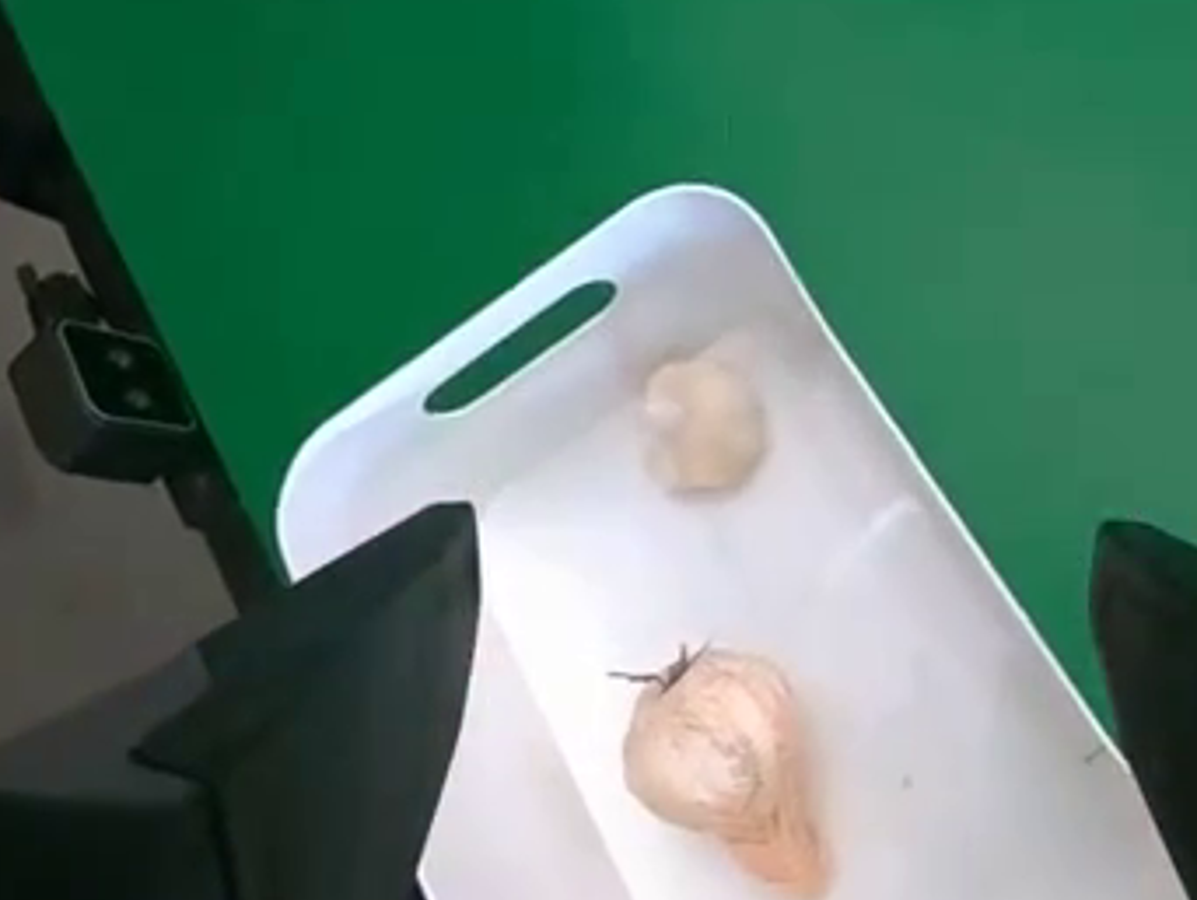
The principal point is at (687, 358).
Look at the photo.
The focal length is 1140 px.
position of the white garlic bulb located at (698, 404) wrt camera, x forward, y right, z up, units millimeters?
(318, 3, -12)
